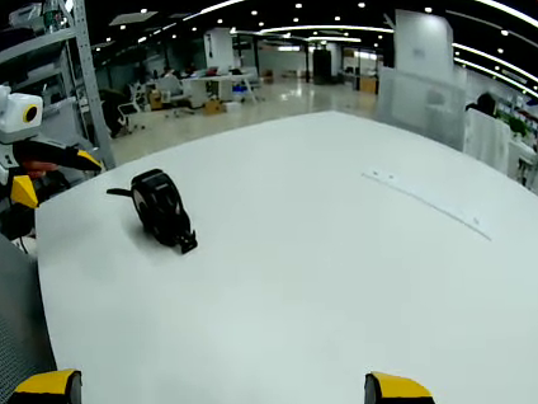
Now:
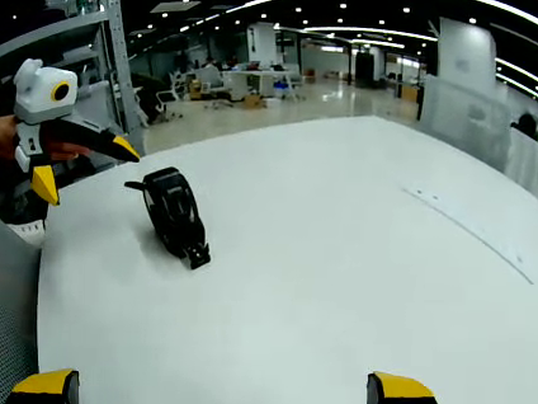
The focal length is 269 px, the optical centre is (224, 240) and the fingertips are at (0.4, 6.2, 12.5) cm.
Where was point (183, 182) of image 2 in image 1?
[168, 180]
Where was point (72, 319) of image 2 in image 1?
[74, 318]
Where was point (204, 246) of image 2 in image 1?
[190, 233]
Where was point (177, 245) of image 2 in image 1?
[167, 235]
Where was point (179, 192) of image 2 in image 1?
[166, 188]
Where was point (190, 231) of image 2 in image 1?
[178, 222]
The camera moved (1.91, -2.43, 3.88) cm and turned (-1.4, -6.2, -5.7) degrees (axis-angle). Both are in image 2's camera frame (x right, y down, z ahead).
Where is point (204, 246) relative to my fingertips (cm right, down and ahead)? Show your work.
Same point in image 1: (190, 233)
Lens distortion: small
With the camera's turn undone = (190, 233) rotated by (1.4, 6.2, 5.7) degrees = (220, 225)
Parallax in y = 225 - 246 = -21 px
Pixels from centre = 225 - 240 = -15 px
Depth = (focal length × move down - pixels from centre × move ahead) / parallax = (269 × (-2.43) - (-15) × 3.88) / (-21) = (-653.67 - (-58.2)) / (-21) = -595.47 / (-21) = 28.4 cm
Right of the camera = (x - centre x) × depth / focal length = (204 - 224) × 28.4 / 269 = -2.1 cm
Down from the camera = (y - centre y) × depth / focal length = (246 - 240) × 28.4 / 269 = 0.6 cm
Offset = (right, down, depth) - fingertips = (-2.1, 0.6, 28.4) - (0.4, 6.2, 12.5) = (-2.5, -5.6, 15.9) cm
If I closed now, would that point be between the fingertips? no
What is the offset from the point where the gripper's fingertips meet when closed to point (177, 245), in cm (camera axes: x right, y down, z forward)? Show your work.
Same point in image 1: (167, 235)
Lens distortion: small
With the camera's turn undone = (167, 235) rotated by (1.4, 6.2, 5.7) degrees = (198, 224)
Parallax in x = 198 - 177 = 21 px
Pixels from centre = 198 - 224 = -26 px
Depth = (focal length × move right - pixels from centre × move ahead) / parallax = (269 × 1.91 - (-26) × 3.88) / 21 = (513.79 - (-100.88)) / 21 = 614.67 / 21 = 29.3 cm
Right of the camera = (x - centre x) × depth / focal length = (177 - 224) × 29.3 / 269 = -5.1 cm
Down from the camera = (y - centre y) × depth / focal length = (245 - 240) × 29.3 / 269 = 0.5 cm
Offset = (right, down, depth) - fingertips = (-5.1, 0.5, 29.3) - (0.4, 6.2, 12.5) = (-5.5, -5.7, 16.8) cm
If I closed now, would that point be between the fingertips? no
